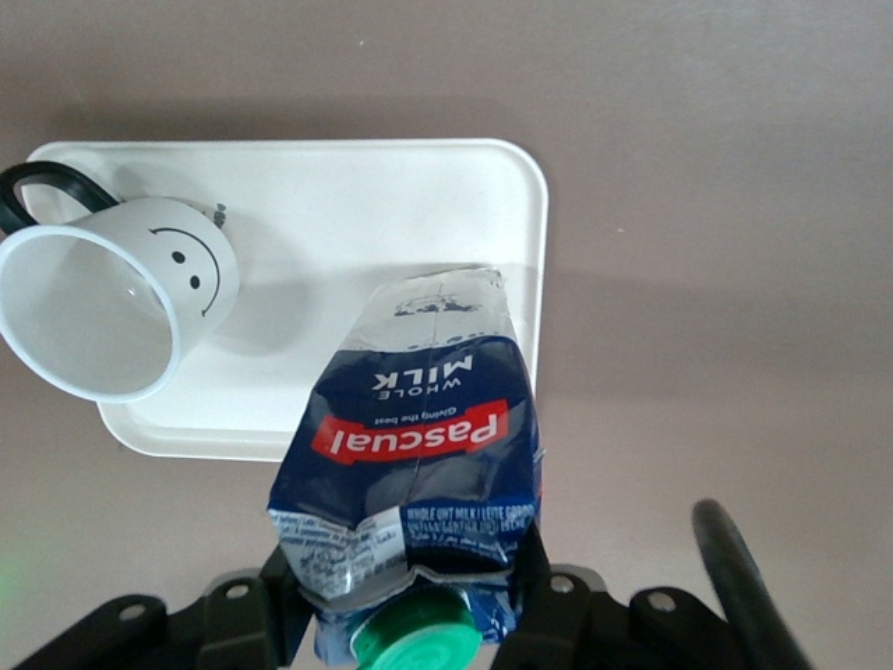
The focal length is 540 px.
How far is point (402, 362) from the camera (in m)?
0.185
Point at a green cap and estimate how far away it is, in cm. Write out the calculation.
Pixel: (426, 631)
Edges: (360, 628), (475, 628)
Size in the image = 475 − 360 = 115 px
Real size ≈ 2.6 cm
Depth = focal length × real size ÷ size in the image = 540 × 2.6 ÷ 115 = 12.2 cm
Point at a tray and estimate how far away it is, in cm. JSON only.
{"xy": [329, 219], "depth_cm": 31.6}
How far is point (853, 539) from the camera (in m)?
0.403
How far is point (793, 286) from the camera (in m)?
0.320
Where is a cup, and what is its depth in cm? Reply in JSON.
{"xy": [109, 293], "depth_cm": 31.2}
